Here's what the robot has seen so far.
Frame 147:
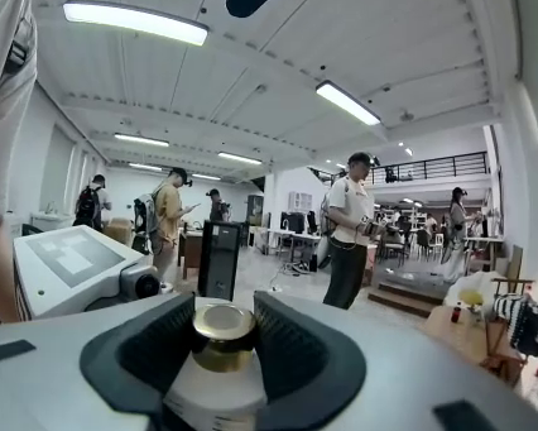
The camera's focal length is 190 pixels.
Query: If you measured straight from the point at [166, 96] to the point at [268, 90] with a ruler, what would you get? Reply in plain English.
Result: Measured point to point, the point at [166, 96] and the point at [268, 90] are 1.65m apart.
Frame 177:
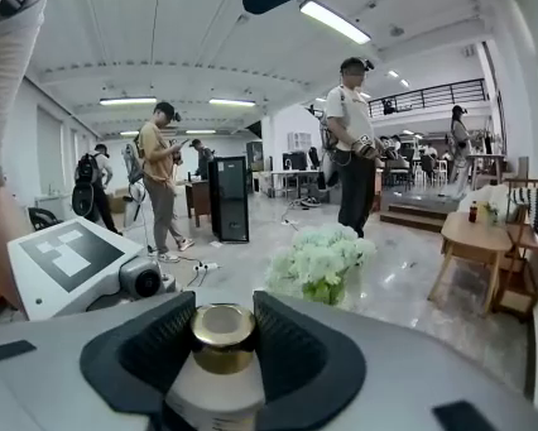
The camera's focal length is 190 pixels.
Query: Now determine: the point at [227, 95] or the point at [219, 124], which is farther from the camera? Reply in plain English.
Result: Depth comparison of the point at [227, 95] and the point at [219, 124]: the farther is the point at [219, 124].
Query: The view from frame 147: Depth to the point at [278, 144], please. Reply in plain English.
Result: The point at [278, 144] lies at roughly 4.38m from the camera.
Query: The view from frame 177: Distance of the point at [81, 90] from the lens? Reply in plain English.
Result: Along the camera's viewing axis, the point at [81, 90] is 2.20m out.
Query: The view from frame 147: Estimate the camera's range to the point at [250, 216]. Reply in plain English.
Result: Seen from the camera, the point at [250, 216] lies at a depth of 5.77m.
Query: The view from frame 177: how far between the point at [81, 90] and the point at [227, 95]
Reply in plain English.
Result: Going straight from the point at [81, 90] to the point at [227, 95] covers 3.47m.
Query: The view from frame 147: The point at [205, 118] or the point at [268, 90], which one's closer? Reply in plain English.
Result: Of the two, the point at [268, 90] and the point at [205, 118], the one nearest the camera is the point at [268, 90].
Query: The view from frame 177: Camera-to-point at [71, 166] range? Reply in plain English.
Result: Seen from the camera, the point at [71, 166] lies at a depth of 3.15m.
